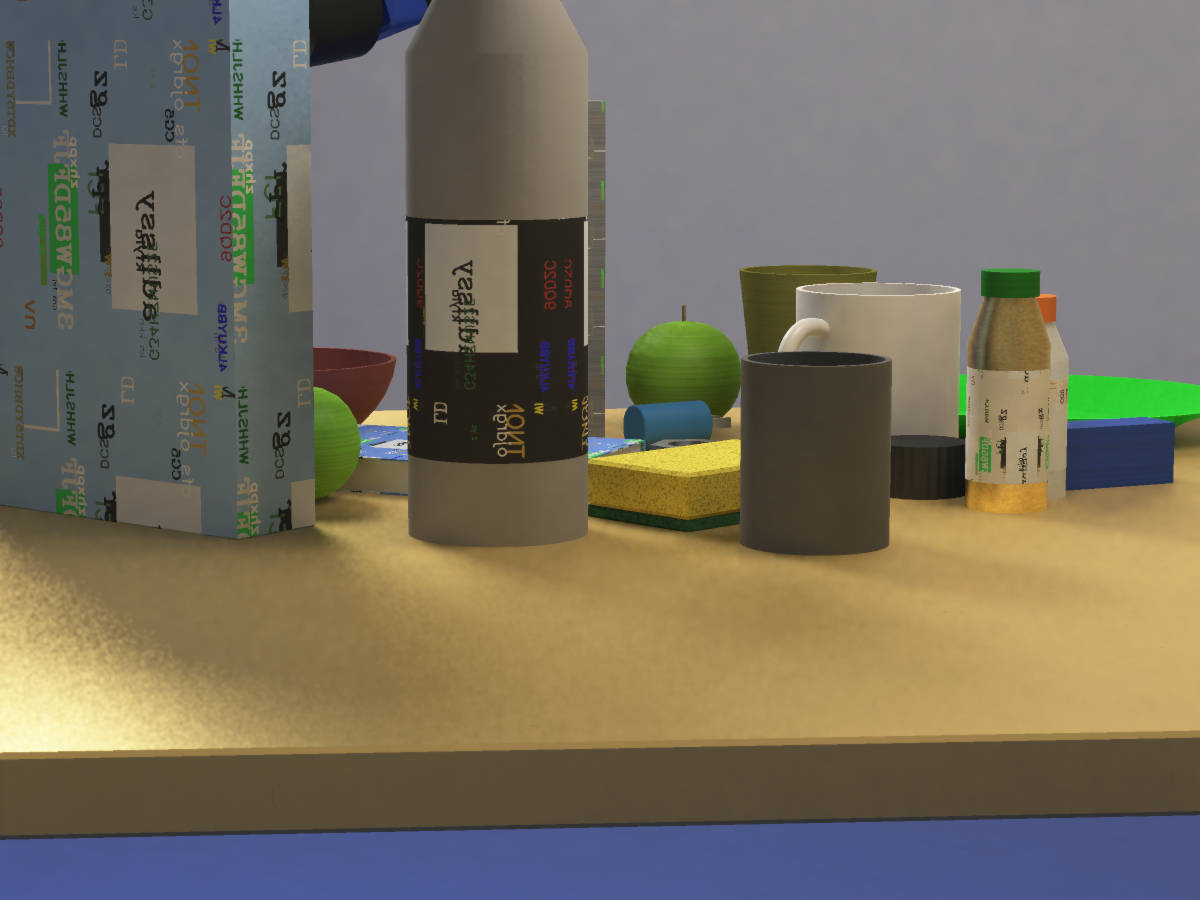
Could you check which is nearer to the camera, the plug at (671, 421) or the spot at pixel (224, 439)?
a) the plug at (671, 421)
b) the spot at pixel (224, 439)
Answer:
b
distance from camera to the block at (1119, 453)?
a) 1.5 m
b) 2.5 m
c) 4.1 m
Answer:
a
Estimate how far from the lens the spot at pixel (145, 255) is.
a) 0.8 m
b) 1.4 m
Answer:
b
Who is nearer to the camera, the mug at (815, 452) or the spot at pixel (512, 898)?
a) the spot at pixel (512, 898)
b) the mug at (815, 452)
Answer:
b
What's the z-distance of the cap at (927, 467) from the camera?
a) 0.8 m
b) 1.5 m
Answer:
b
Can you tell how far the spot at pixel (374, 414) is from the camera?
a) 1.9 m
b) 3.5 m
c) 1.0 m
Answer:
a
